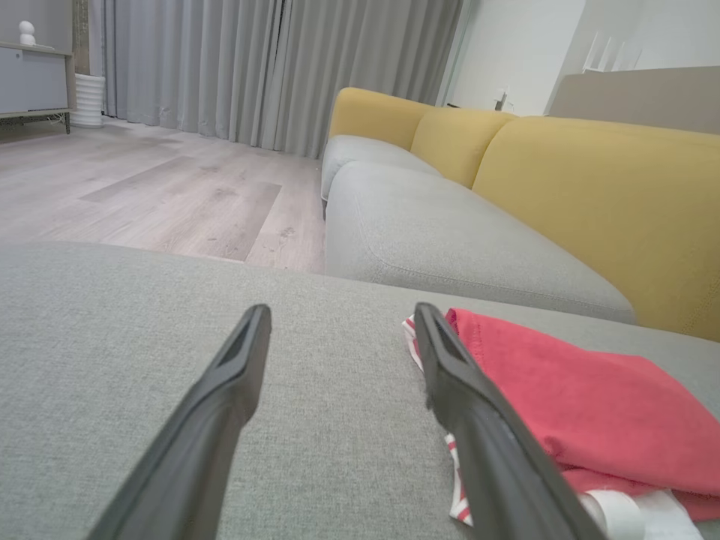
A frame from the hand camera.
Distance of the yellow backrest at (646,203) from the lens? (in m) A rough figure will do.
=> 0.80 m
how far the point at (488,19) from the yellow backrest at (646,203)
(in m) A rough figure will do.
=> 2.39 m
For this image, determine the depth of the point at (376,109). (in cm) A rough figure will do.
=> 264 cm
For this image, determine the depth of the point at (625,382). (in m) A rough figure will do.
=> 0.25 m
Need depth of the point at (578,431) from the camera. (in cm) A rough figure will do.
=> 21 cm
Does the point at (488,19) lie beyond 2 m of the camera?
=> Yes
